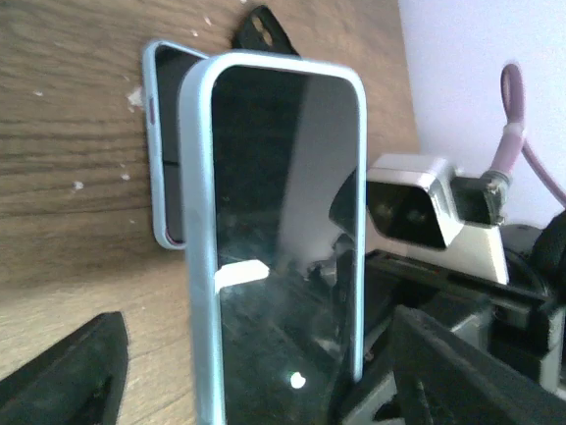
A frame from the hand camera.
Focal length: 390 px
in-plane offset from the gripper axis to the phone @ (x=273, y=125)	0 centimeters right, 4 centimeters up
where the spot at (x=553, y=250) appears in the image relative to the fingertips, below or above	above
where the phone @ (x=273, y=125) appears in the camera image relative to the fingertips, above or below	above
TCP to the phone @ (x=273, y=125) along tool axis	4 centimeters
